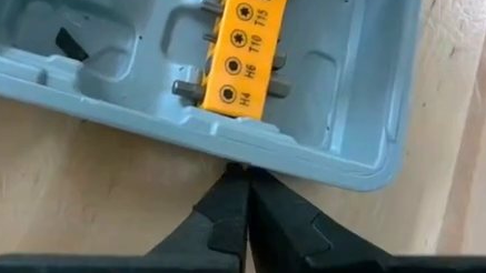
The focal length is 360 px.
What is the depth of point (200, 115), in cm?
8.4
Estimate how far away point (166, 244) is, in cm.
6.1
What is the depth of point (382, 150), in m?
0.10
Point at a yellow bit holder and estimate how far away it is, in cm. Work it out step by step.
Position in the image: (248, 30)
Edge pixels: (216, 24), (278, 38)
Apparent size = sqrt((278 - 216)^2 + (38 - 24)^2) = 64 px
Physical size: about 1.8 cm
Distance from the camera = focal length * physical size / apparent size = 360 * 1.8 / 64 = 10.1 cm
